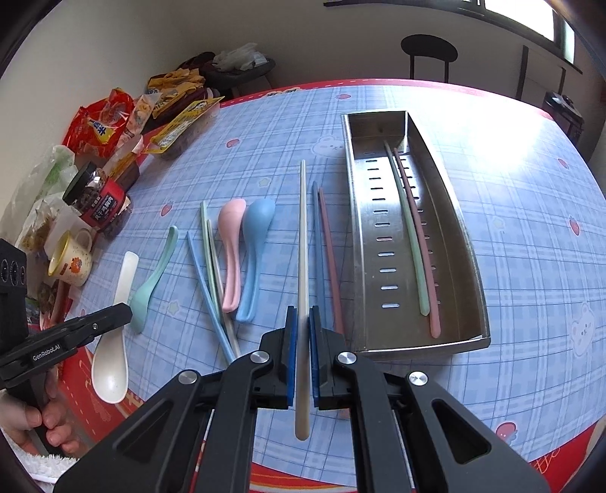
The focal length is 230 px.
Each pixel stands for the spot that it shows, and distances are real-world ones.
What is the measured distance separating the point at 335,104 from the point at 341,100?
0.021 m

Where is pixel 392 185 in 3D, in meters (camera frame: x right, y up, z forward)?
(0.100, 0.073, 0.235)

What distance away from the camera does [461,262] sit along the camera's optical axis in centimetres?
15.3

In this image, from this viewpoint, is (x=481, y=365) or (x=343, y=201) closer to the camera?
(x=481, y=365)

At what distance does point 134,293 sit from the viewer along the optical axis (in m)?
0.260

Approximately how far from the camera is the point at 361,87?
1.216ft

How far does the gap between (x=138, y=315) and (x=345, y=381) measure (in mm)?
264

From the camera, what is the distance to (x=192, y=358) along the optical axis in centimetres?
19.7

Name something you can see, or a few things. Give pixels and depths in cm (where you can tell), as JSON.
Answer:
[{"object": "yellow cup", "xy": [73, 260]}, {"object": "black stool", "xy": [427, 53]}, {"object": "steel tray", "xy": [469, 273], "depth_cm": 13.8}, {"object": "green chopstick", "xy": [411, 239], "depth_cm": 19.7}, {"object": "cream chopstick", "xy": [302, 235]}]

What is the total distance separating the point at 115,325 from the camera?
5.60 inches

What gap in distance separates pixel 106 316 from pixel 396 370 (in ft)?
0.777

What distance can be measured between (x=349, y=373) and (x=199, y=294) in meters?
0.204

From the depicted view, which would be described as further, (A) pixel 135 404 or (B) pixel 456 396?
(A) pixel 135 404

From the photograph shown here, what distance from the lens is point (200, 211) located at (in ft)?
0.971

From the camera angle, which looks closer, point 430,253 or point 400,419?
point 400,419

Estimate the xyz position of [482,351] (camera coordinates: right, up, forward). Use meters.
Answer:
(0.150, -0.082, 0.136)

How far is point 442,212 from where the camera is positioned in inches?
7.46

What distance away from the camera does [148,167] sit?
43.7 centimetres
